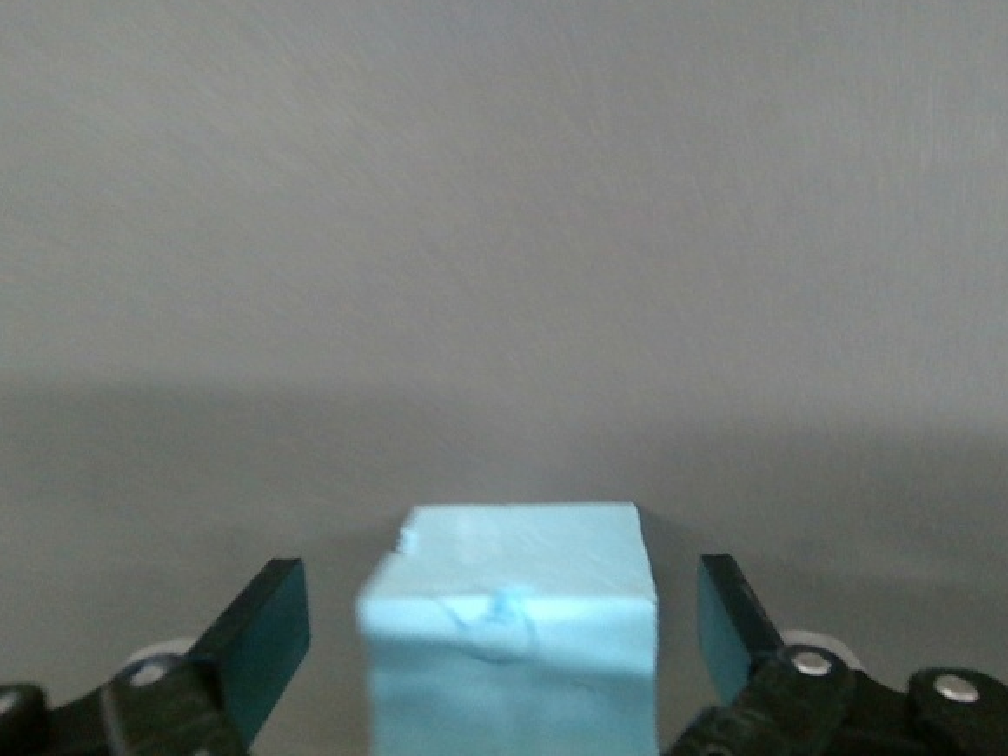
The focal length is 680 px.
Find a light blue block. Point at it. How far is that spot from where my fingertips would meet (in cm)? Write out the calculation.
Where the fingertips would meet: pixel (505, 601), depth ≈ 16.4 cm
Light blue block: pixel (510, 617), depth ≈ 14.1 cm
Forward = object depth - fingertip depth = 14.1 - 16.4 = -2.3 cm
Right of the fingertips ≈ 0.2 cm
Down from the fingertips ≈ -0.5 cm
Total distance = sqrt(forward^2 + right^2 + down^2) = sqrt((-2.3)^2 + 0.2^2 + (-0.5)^2) = 2.4 cm
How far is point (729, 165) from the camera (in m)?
0.182
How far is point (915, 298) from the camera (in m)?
0.183
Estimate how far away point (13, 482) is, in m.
0.198
